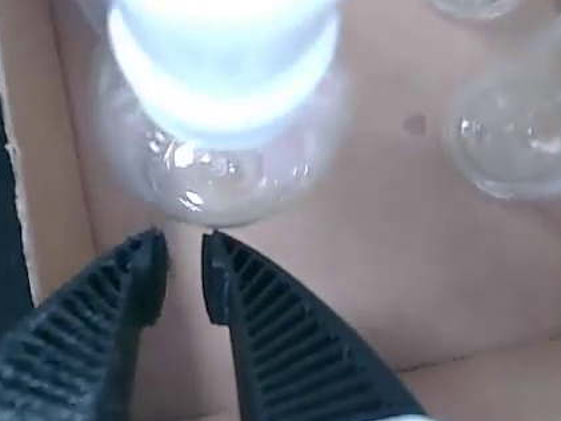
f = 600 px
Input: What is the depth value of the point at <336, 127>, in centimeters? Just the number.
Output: 17.9
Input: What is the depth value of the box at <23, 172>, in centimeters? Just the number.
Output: 12.2
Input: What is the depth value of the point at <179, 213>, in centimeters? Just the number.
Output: 17.3
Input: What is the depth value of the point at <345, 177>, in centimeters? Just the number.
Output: 17.8
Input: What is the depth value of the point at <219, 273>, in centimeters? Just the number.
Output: 12.1
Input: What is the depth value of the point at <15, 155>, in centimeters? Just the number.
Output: 12.1
